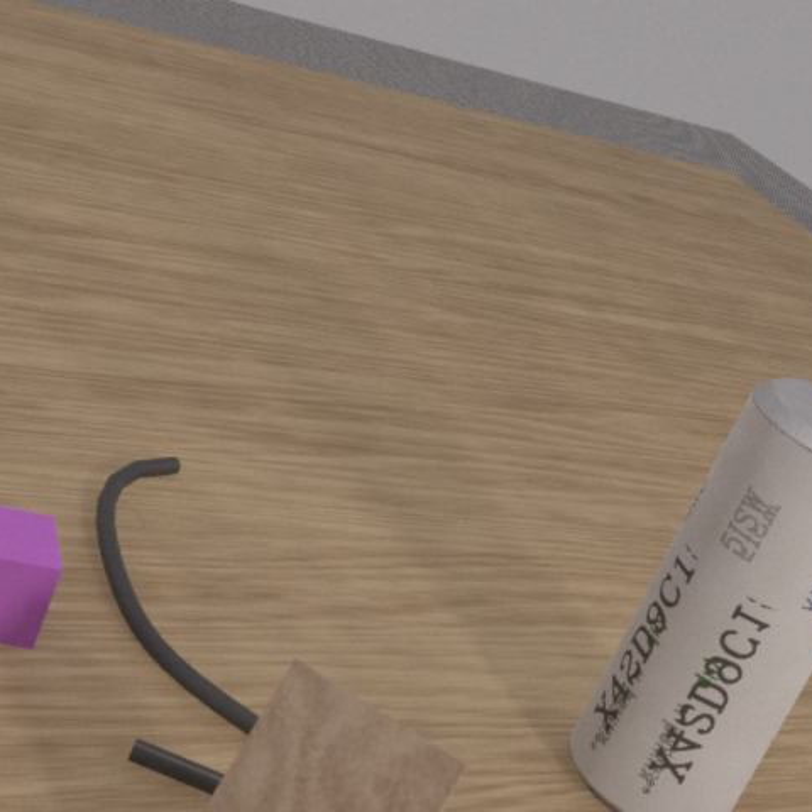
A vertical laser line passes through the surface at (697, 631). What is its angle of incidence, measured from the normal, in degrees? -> 90
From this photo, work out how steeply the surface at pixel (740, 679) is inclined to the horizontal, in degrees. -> 90
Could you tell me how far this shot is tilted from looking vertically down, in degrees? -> 68
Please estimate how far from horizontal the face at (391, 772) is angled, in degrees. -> 61
